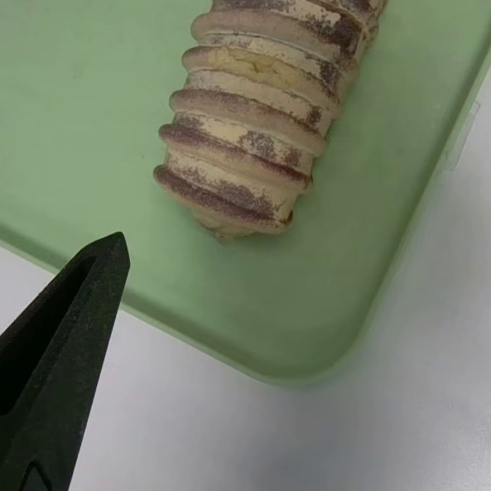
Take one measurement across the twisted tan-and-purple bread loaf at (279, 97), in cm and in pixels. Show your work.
Real size ≈ 6.2 cm
Edges: (184, 65), (336, 117)
Apparent size = sqrt((336 - 184)^2 + (117 - 65)^2) = 161 px
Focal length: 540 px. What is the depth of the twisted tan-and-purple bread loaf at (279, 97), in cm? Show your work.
Distance = focal length * real size / apparent size = 540 * 6.2 / 161 = 20.8 cm
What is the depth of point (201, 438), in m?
0.231
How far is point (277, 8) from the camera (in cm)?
19.5
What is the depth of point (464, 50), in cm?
22.1
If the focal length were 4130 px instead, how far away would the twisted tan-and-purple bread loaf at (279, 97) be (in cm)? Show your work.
Distance = focal length * real size / apparent size = 4130 * 6.2 / 161 = 159.0 cm
